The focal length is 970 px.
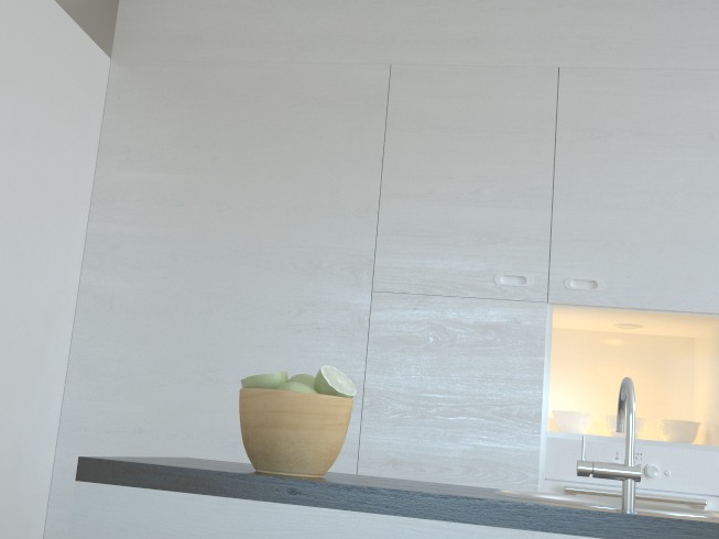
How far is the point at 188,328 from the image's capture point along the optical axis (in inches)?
138

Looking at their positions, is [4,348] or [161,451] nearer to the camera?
[4,348]

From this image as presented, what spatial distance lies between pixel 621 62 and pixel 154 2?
178 cm

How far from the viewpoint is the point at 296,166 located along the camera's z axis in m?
3.56

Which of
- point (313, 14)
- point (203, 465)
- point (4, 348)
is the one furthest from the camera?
point (313, 14)

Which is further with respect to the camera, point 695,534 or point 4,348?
point 4,348

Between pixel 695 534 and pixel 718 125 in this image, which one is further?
pixel 718 125

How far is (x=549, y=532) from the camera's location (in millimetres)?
1493

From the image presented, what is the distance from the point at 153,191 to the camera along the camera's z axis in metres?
3.62

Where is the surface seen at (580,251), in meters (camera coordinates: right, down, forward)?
(0.75, -0.06, 3.37)

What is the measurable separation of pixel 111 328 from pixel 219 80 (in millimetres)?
1016

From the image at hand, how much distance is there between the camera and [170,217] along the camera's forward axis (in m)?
3.59

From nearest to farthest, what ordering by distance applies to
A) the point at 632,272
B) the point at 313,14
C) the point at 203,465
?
the point at 203,465 → the point at 632,272 → the point at 313,14

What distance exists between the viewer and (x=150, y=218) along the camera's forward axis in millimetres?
3602

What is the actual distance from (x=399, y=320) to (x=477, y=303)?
0.28 metres

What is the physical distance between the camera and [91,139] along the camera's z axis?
11.9ft

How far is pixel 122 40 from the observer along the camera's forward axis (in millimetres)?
3757

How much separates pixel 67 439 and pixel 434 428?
51.9 inches

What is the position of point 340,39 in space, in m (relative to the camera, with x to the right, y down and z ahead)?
(-0.07, -0.86, 3.63)

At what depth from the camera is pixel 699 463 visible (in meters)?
3.21

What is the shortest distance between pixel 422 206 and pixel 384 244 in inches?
7.5

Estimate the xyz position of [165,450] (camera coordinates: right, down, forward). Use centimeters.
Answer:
(-69, 64, 343)

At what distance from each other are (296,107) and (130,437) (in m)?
1.35
